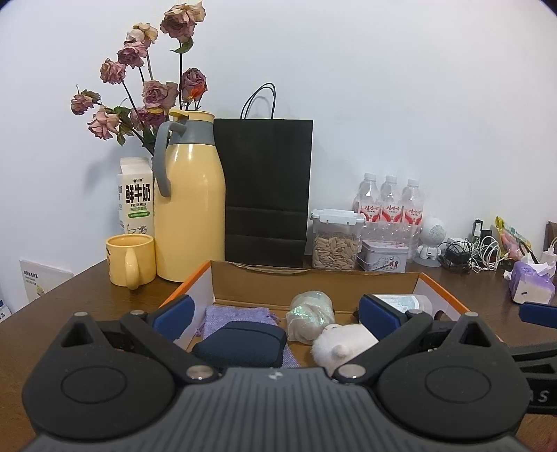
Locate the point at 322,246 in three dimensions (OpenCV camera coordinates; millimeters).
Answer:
(98, 31, 554)

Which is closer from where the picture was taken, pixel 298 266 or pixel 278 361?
pixel 278 361

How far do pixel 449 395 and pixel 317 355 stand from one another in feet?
0.675

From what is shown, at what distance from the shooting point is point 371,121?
0.613 meters

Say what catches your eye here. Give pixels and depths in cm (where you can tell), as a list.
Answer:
- cardboard box [313,278]: 36.4 cm
- purple pouch [236,315]
- navy case [240,342]: 19.7 cm

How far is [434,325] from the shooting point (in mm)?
84

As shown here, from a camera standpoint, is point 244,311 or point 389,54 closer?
point 244,311

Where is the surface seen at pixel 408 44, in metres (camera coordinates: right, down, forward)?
(0.393, -0.561, 0.551)

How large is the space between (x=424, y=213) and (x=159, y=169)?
669 mm

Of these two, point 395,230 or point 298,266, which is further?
point 395,230

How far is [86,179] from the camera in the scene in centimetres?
66.8

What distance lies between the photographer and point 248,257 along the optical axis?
577mm

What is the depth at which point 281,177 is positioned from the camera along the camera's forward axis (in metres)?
0.543

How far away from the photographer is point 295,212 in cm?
55.4

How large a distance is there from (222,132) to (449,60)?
73.9 cm

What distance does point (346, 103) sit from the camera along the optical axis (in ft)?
1.988

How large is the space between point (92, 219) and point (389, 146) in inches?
36.38

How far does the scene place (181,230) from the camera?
1.396 ft
